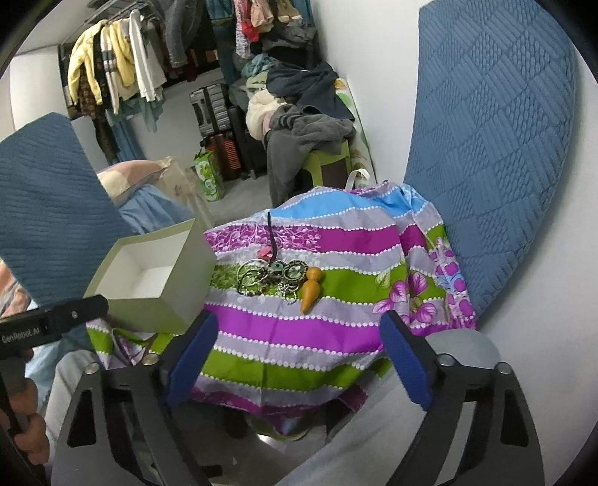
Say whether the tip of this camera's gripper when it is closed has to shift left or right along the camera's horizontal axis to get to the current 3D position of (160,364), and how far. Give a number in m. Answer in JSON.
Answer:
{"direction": "left", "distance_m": 0.050}

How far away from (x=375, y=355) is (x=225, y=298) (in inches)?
10.20

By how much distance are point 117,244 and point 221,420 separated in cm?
52.2

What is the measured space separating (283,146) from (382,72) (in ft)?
1.527

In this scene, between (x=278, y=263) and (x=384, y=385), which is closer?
(x=384, y=385)

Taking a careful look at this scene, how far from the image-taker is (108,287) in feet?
1.205

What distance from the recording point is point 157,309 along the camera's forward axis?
296 millimetres

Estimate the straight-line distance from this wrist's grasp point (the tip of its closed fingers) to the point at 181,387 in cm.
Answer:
7.9

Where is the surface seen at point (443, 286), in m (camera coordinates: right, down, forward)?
(0.241, 0.061, 0.321)

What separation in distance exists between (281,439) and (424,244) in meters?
0.616

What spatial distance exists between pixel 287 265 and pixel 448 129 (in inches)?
14.99

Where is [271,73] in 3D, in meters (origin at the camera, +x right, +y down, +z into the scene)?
(-0.143, -0.957, 0.976)

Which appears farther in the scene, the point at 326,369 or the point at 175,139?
the point at 175,139

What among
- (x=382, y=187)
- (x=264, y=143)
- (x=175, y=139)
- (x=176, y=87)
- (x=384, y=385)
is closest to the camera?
(x=384, y=385)

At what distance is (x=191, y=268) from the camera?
13.80 inches

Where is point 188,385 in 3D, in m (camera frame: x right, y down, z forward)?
(-0.042, 0.053, 0.070)

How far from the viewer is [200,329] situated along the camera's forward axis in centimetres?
8.9

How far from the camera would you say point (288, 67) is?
0.959m

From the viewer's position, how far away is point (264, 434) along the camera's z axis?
496 millimetres

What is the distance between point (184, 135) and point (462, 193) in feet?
8.208

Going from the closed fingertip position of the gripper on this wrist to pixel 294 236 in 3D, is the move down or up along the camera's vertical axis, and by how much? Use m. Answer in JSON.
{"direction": "up", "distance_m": 0.063}

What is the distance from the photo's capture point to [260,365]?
287mm

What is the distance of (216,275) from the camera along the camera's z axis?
1.410ft

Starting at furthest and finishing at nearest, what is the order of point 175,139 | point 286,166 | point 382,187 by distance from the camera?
point 175,139 → point 286,166 → point 382,187

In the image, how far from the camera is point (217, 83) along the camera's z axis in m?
1.293

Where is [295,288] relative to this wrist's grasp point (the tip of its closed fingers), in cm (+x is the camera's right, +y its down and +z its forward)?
(-0.5, 2.9, 25.3)

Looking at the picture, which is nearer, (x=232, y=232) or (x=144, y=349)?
(x=144, y=349)
